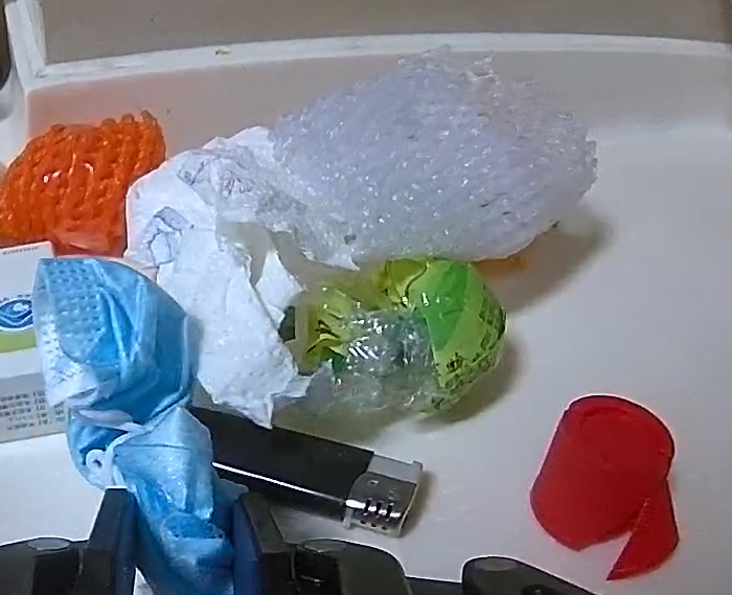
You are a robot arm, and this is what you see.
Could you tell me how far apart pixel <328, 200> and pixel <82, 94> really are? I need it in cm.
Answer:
approx. 14.7 centimetres
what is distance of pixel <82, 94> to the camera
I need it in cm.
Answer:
approx. 30.8 centimetres
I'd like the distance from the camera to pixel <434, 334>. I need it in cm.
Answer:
approx. 21.9 centimetres
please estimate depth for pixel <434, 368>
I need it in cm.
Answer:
approx. 21.6 centimetres
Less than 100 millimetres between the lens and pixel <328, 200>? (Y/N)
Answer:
N
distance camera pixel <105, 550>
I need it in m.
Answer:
approx. 0.097 metres
